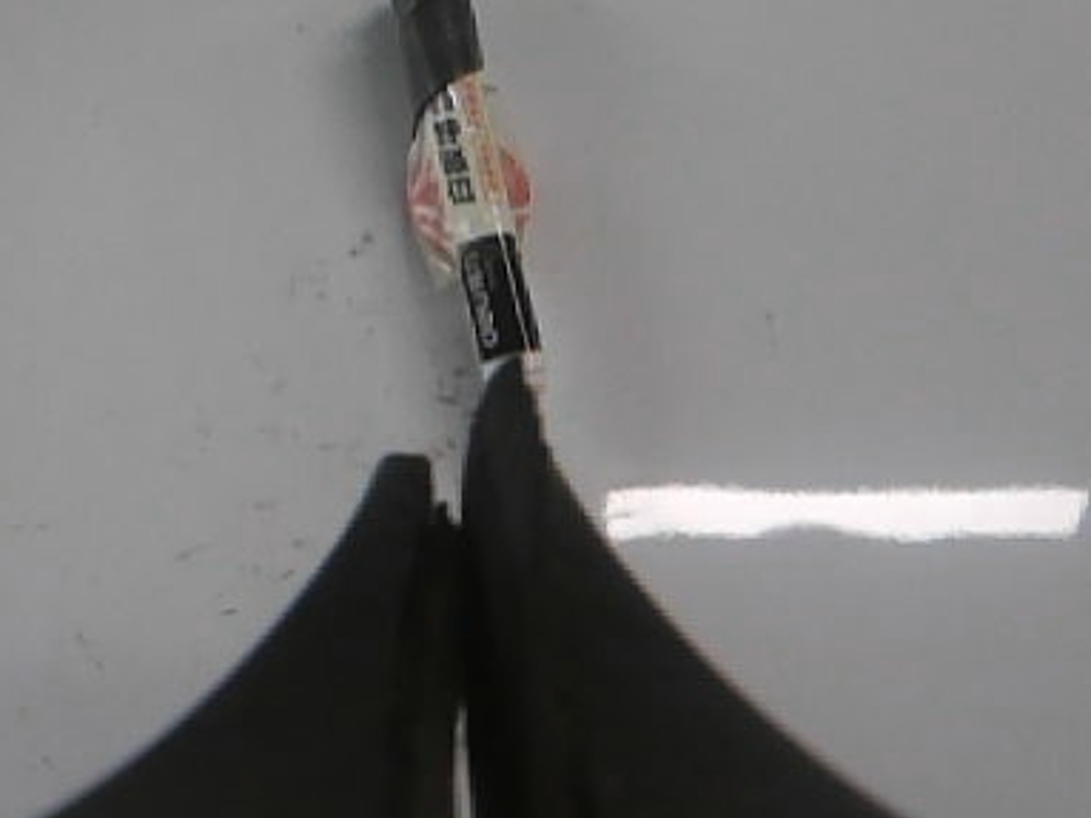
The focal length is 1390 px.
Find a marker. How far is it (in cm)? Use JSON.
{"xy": [465, 180], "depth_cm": 32.1}
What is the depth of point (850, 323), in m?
0.34
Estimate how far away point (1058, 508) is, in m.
0.33
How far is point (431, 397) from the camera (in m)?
0.34
